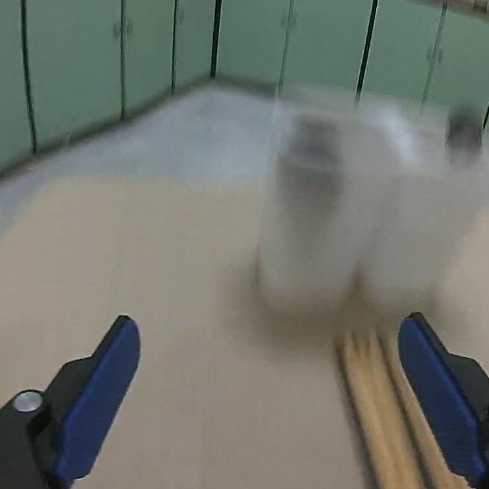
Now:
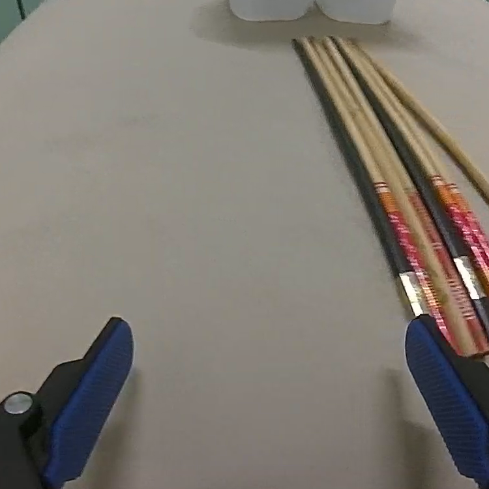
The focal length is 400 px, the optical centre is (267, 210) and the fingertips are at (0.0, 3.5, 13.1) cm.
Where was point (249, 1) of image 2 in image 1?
[286, 288]
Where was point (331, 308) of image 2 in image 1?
out of view
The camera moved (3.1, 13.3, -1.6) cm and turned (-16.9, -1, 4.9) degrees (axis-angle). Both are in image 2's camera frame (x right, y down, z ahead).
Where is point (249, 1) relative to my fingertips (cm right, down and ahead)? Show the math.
In image 1: (286, 288)
Lens distortion: too large to triangulate
Depth ≈ 28.0 cm
Right of the camera ≈ -1.4 cm
Down from the camera ≈ -16.2 cm
From the fingertips = (right, down, depth) − fingertips = (-1.4, -16.2, 28.0) − (0.0, 3.5, 13.1) = (-1.4, -19.7, 14.9) cm
Would the fingertips close on that exact spot? no
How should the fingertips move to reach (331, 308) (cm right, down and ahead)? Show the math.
In image 1: out of view, so can't triangulate
Depth ≈ 14.3 cm
Right of the camera = (x − centre x) × depth ÷ focal length = (331 − 267) × 14.3 ÷ 400 = 2.3 cm
Down from the camera = (y − centre y) × depth ÷ focal length = (308 − 210) × 14.3 ÷ 400 = 3.5 cm
From the fingertips = (right, down, depth) − fingertips = (2.3, 3.5, 14.3) − (0.0, 3.5, 13.1) = (2.3, 0.0, 1.2) cm
Would the fingertips close on that exact spot? maybe
